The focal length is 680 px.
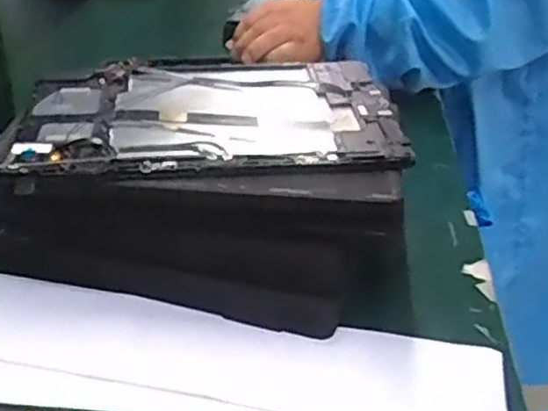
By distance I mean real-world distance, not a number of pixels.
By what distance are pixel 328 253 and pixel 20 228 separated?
201 mm

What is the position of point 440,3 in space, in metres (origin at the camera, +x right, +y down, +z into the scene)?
(0.160, -0.195, 0.664)

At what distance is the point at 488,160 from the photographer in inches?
33.19

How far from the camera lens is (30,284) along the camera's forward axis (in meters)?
0.439

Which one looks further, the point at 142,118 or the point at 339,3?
the point at 339,3

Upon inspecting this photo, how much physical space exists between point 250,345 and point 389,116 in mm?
172

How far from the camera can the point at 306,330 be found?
0.409m

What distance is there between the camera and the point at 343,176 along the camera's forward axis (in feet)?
1.282

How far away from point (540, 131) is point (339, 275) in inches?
20.48

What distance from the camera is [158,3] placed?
4.087 ft

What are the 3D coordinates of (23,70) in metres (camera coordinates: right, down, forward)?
(-0.484, -0.260, 1.302)

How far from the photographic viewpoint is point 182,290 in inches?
16.67

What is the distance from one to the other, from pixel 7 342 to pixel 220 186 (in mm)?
155

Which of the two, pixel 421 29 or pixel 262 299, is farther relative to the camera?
pixel 421 29

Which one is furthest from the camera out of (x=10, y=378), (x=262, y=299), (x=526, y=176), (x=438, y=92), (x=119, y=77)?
(x=526, y=176)

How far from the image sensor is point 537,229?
87.7 centimetres

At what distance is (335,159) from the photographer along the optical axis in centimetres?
40.2

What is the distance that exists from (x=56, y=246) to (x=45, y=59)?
38.64 inches

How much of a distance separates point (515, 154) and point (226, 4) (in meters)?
0.580

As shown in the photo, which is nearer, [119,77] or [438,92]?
[119,77]

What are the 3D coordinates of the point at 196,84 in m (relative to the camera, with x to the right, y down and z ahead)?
(-0.055, -0.086, 0.484)

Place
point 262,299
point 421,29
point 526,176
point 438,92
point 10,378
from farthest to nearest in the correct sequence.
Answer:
1. point 526,176
2. point 438,92
3. point 421,29
4. point 262,299
5. point 10,378

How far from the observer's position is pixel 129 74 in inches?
19.18
